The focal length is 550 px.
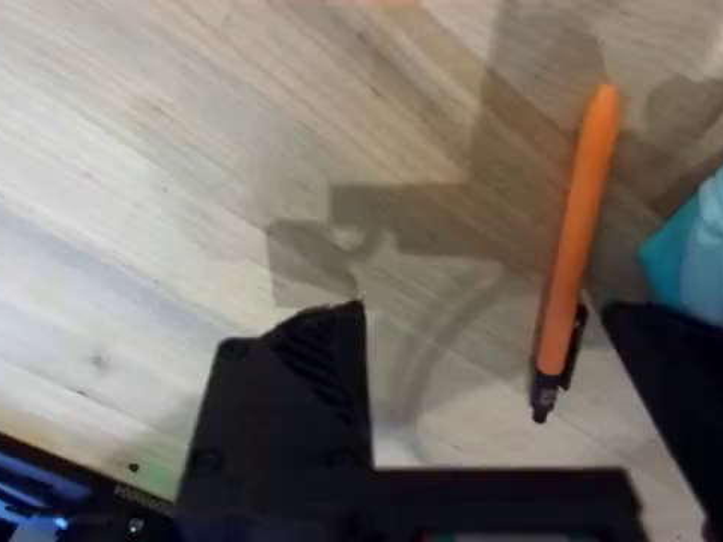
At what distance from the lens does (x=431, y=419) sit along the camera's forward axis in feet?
0.835

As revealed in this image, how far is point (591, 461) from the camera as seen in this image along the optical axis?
0.871 ft

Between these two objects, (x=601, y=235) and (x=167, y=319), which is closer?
(x=601, y=235)

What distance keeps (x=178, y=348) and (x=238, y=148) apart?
10.2cm

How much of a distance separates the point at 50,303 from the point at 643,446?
27.1 centimetres

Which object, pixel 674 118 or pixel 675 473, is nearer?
pixel 674 118

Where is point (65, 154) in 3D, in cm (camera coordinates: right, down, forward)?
(-9.9, -3.9, 18.4)

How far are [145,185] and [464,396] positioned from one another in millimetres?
157

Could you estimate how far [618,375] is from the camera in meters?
0.229

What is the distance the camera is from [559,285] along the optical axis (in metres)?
0.194

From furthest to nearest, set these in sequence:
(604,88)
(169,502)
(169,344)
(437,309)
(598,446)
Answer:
(169,502) → (598,446) → (169,344) → (437,309) → (604,88)

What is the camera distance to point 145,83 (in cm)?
16.7

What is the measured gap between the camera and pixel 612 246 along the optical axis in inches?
7.50

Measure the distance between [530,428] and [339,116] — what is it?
170mm

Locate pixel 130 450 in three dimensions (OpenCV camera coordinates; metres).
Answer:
(-0.121, 0.095, 0.287)

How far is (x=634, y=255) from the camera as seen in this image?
192 millimetres

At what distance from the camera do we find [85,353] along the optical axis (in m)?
0.244

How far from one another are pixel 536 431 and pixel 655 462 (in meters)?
0.063

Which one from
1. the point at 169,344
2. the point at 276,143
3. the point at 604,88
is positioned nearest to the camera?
the point at 604,88

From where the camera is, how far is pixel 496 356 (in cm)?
22.7

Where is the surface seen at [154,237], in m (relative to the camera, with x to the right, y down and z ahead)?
(-0.076, -0.012, 0.202)

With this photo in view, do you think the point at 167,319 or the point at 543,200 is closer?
the point at 543,200

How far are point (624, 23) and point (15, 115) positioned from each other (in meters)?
0.185
